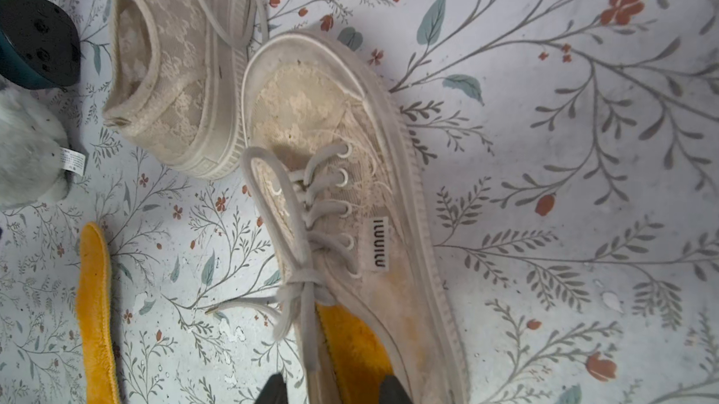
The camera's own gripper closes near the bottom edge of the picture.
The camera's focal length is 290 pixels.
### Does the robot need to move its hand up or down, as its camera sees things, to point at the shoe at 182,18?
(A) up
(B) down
(A) up

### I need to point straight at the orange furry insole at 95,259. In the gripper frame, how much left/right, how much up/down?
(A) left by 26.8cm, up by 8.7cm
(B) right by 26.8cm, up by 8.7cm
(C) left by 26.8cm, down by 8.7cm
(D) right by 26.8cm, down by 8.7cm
(C) left by 26.8cm, down by 8.7cm

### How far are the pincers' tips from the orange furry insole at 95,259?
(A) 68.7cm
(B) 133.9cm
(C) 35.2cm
(C) 35.2cm

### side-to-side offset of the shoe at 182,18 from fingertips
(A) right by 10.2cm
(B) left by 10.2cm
(B) left by 10.2cm

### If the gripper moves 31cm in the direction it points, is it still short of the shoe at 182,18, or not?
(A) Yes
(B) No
(B) No

